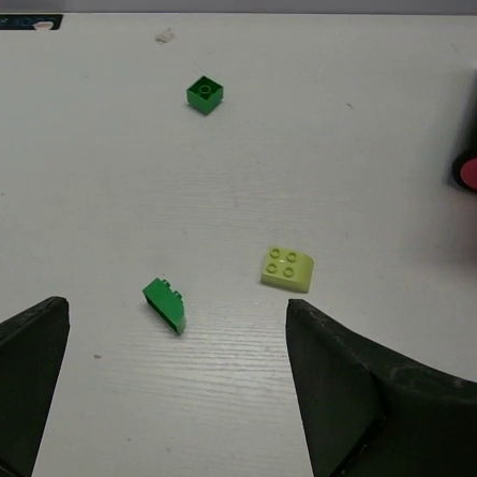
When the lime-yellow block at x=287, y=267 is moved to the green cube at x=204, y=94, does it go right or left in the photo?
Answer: left
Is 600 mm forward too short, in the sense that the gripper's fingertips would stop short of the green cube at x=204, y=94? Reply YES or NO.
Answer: NO
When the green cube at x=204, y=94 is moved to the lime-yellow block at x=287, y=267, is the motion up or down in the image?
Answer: down
